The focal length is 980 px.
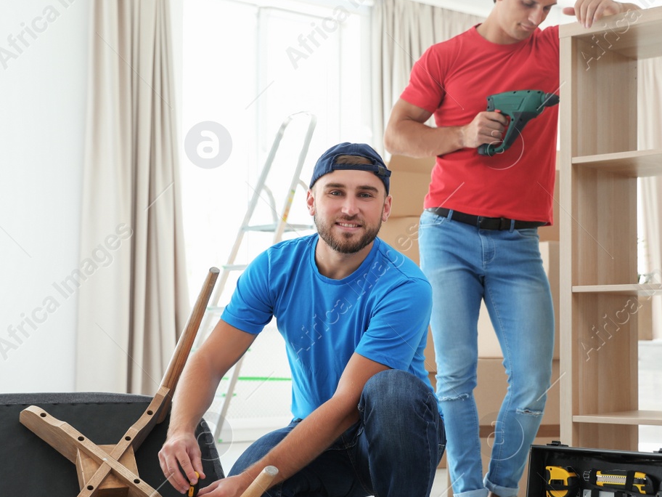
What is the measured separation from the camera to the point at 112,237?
16.4ft

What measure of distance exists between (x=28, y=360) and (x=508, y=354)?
3006 millimetres

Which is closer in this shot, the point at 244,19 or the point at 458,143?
the point at 458,143

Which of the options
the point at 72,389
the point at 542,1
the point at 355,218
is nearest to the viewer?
the point at 355,218

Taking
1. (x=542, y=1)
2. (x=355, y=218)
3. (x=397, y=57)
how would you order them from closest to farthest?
(x=355, y=218), (x=542, y=1), (x=397, y=57)

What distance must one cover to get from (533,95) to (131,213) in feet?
10.00

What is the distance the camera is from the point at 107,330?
16.2 feet

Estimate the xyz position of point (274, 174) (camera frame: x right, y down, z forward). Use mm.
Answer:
(-325, -425, 5725)

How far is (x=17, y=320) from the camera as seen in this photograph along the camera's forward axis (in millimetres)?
4749

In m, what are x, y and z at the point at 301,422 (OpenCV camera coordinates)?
(-0.05, 0.31, 1.73)

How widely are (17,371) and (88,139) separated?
120 centimetres

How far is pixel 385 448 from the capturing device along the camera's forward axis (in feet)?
5.59

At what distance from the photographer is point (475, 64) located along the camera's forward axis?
2.57m

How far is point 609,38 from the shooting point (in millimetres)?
2384

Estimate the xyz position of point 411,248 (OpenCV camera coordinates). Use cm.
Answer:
(32, 0, 393)

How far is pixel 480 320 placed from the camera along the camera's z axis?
3.88m

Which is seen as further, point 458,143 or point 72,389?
point 72,389

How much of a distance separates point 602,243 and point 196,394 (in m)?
1.13

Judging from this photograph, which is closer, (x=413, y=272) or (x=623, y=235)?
(x=413, y=272)

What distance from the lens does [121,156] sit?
5.06m

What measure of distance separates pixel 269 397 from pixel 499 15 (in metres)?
3.51

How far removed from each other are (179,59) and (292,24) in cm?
87

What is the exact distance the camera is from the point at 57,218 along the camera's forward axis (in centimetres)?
493
